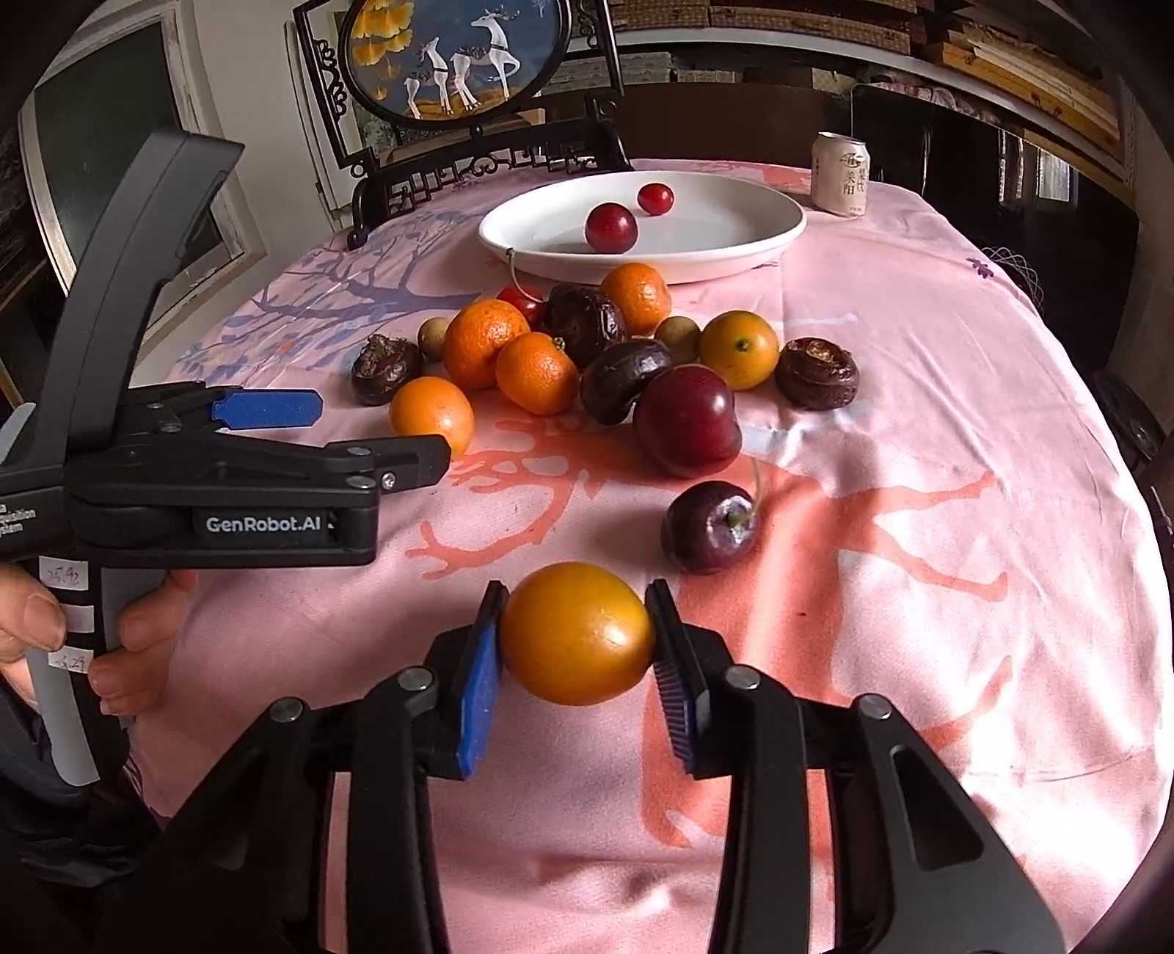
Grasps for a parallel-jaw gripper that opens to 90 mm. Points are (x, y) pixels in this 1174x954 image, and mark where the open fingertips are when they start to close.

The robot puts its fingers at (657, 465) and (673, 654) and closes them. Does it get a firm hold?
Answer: No

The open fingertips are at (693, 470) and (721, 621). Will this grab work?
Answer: No

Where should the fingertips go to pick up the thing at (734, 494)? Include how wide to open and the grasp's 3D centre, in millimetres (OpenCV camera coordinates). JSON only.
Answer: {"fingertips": [[644, 612], [760, 483]], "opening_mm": 62, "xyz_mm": [40, 20, 138]}

